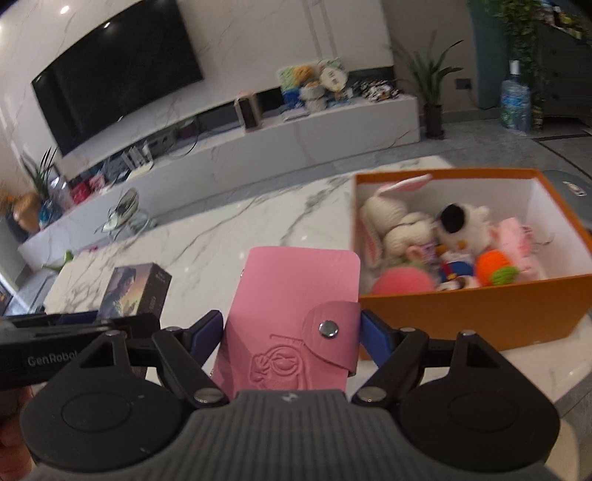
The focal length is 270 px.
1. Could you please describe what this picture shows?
A black gripper holds a pink snap wallet over a white marble-patterned table, with a box of stuffed toys on the right and a living room with a television and plants in the background.
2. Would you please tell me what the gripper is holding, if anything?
The gripper is holding a pink wallet with a snap closure and an embossed rose.
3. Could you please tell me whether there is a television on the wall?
Yes, a large black television is mounted on the wall.
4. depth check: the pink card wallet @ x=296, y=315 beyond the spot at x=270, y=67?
nope
